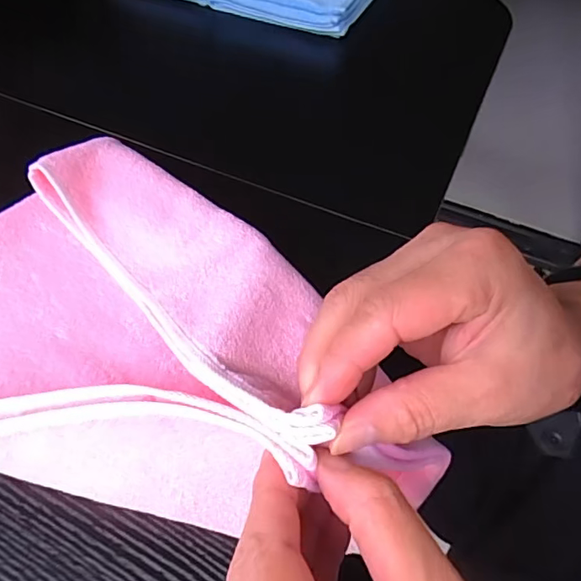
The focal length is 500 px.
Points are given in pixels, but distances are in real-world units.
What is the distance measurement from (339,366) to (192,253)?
177 mm

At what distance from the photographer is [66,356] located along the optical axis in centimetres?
32.3

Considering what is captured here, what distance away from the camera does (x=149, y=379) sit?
1.021ft

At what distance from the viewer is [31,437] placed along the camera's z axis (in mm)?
256

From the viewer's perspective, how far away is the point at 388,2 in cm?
62.9

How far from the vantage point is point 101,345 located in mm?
327

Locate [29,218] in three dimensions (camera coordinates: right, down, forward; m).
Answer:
(-0.197, -0.056, 0.379)

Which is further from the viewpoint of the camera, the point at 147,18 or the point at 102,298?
the point at 147,18

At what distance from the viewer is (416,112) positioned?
0.770m

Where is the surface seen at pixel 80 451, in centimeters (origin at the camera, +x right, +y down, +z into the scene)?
(-10.1, 7.6, 25.4)

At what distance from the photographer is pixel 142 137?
2.804ft

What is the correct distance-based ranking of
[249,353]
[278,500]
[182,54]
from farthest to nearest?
1. [182,54]
2. [249,353]
3. [278,500]

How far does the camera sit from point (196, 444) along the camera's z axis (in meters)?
0.244

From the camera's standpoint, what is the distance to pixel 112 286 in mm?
350

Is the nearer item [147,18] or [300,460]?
[300,460]

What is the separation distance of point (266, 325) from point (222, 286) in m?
0.047

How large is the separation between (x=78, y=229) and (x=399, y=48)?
1.647 ft

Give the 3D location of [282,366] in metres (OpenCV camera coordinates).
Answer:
(-0.004, 0.036, 0.256)

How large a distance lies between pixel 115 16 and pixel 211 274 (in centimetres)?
50.0

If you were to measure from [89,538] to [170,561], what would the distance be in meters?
0.044

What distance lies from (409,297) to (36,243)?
296 millimetres

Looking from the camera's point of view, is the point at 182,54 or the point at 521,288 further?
the point at 182,54

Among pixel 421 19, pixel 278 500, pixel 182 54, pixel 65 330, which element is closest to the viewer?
pixel 278 500
